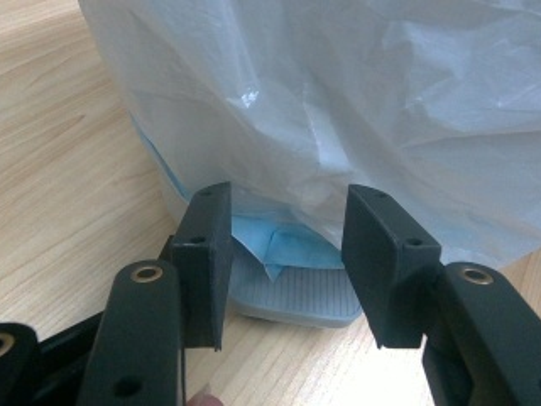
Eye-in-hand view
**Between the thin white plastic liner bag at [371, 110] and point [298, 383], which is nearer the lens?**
the thin white plastic liner bag at [371, 110]

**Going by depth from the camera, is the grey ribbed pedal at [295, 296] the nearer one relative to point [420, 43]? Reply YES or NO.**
NO

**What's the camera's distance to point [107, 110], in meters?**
0.250 meters

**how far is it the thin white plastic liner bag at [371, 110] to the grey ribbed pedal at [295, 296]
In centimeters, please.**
10.8 centimeters

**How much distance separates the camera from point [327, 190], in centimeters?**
9.2 centimeters

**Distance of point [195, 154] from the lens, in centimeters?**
10.5 centimeters

